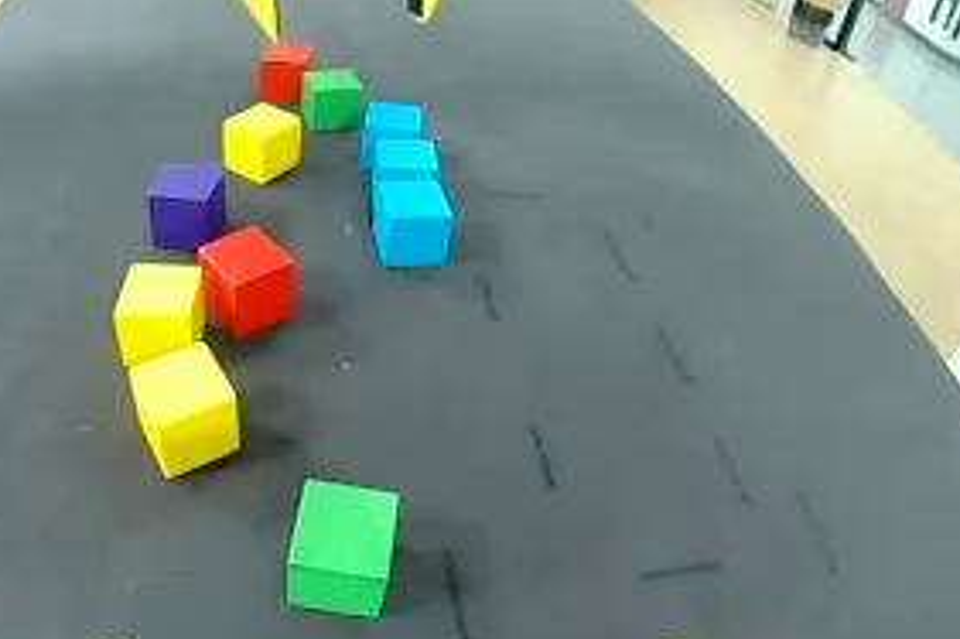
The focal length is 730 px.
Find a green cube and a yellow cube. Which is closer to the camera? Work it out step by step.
Green cube: at (343, 524), depth ≈ 21.1 cm
Yellow cube: at (182, 394), depth ≈ 23.4 cm
Compare the depths: 21.1 < 23.4
Closer: green cube
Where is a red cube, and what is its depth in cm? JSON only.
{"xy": [251, 278], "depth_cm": 27.7}
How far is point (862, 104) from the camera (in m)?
2.879
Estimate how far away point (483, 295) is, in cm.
33.3
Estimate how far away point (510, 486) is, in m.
0.266
